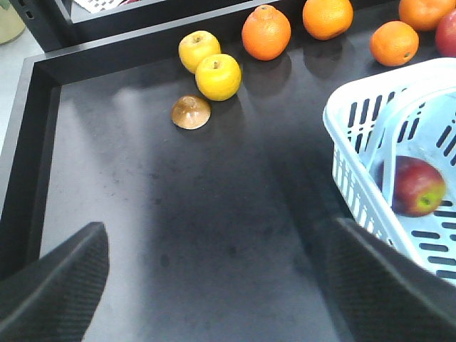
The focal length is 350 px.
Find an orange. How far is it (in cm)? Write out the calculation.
Location: (266, 28)
Edge pixels: (247, 51), (283, 15)
Apparent size = √((283 − 247)² + (51 − 15)²) = 51 px
Real size ≈ 9.0 cm
Depth = focal length × real size / apparent size = 350 × 9.0 / 51 = 61.8 cm
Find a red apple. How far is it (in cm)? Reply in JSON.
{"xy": [445, 33], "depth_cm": 57.7}
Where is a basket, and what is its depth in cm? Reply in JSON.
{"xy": [388, 114], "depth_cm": 29.9}
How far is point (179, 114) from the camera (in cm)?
61.8
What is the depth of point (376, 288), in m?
0.09
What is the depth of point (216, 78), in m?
0.60
